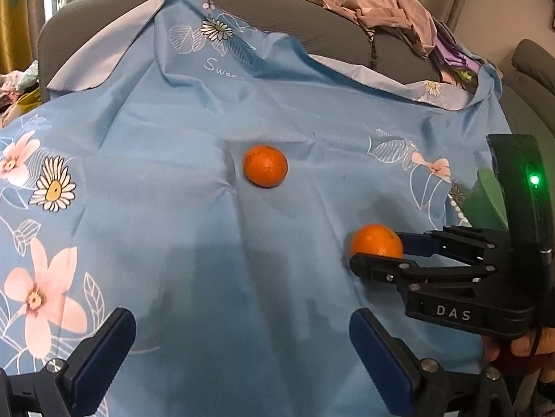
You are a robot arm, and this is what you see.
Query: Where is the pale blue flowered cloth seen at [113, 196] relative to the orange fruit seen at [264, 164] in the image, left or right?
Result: Left.
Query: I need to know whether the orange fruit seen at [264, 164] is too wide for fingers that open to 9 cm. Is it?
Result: No.
